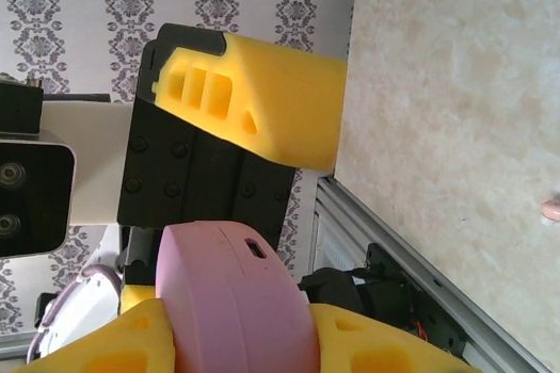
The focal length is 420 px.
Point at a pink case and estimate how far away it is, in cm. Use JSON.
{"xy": [248, 362], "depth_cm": 7.1}
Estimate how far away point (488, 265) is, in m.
0.417
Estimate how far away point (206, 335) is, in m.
0.072
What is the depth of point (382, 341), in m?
0.073
